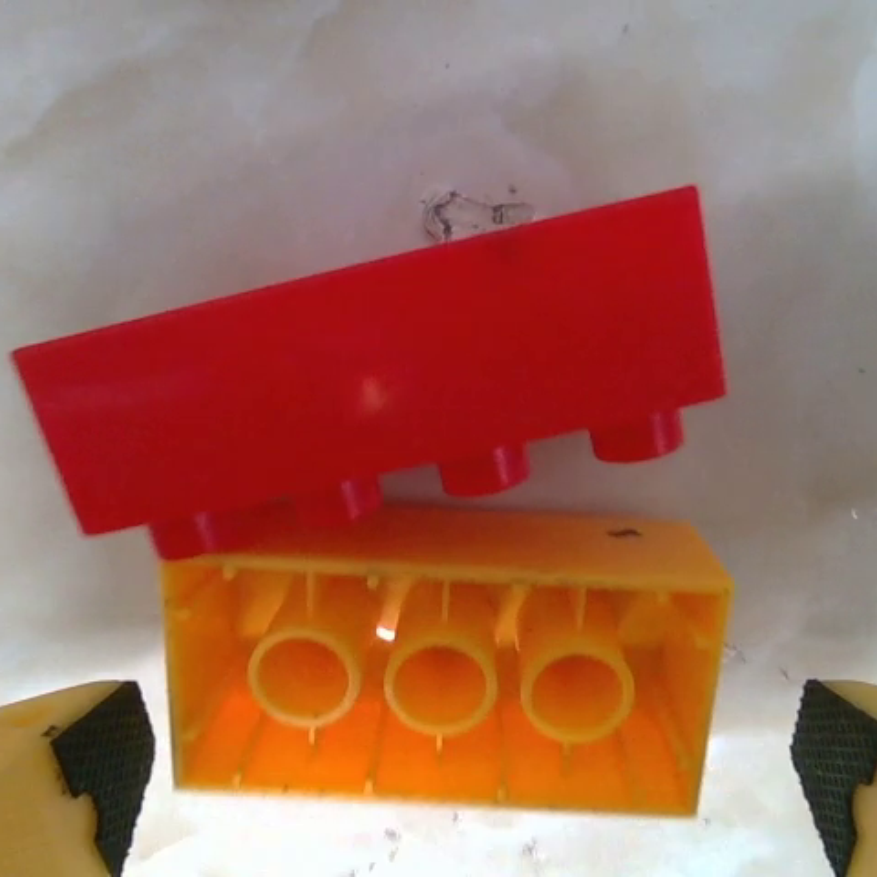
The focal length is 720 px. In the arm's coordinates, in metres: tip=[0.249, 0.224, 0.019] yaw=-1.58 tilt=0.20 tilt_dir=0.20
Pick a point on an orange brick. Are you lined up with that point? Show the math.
Orange brick: pixel (444, 686)
Where the gripper would land: (476, 717)
Offset right in the picture ≈ -0.004 m
Offset up in the picture ≈ 0.008 m
Picture right, in the arm's axes = (cos(yaw), sin(yaw)) = (cos(-1.58), sin(-1.58)) = (-0.009, -1.000)
Picture up, in the arm's axes = (-sin(yaw), cos(yaw)) = (1.000, -0.009)
Move = offset right × picture right + offset up × picture up = -0.004 × (-0.009, -1.000) + 0.008 × (1.000, -0.009) = (0.008, 0.004) m
Goal = tip + move = (0.249, 0.224) + (0.008, 0.004) = (0.257, 0.228) m
Length of the move = √(0.008² + 0.004²) = 0.009 m
Lined up (within 0.02 m)? 0.009 < 0.02, so yes
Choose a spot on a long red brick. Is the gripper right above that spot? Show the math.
Long red brick: pixel (380, 375)
Where the gripper would land: (476, 717)
Offset right in the picture ≈ -0.008 m
Offset up in the picture ≈ 0.048 m
Picture right, in the arm's axes = (cos(yaw), sin(yaw)) = (cos(-1.58), sin(-1.58)) = (-0.009, -1.000)
Picture up, in the arm's axes = (-sin(yaw), cos(yaw)) = (1.000, -0.009)
Move = offset right × picture right + offset up × picture up = -0.008 × (-0.009, -1.000) + 0.048 × (1.000, -0.009) = (0.048, 0.008) m
Goal = tip + move = (0.249, 0.224) + (0.048, 0.008) = (0.297, 0.232) m
Length of the move = √(0.048² + 0.008²) = 0.049 m
Lined up (within 0.02 m)? 0.049 ≥ 0.02, so no
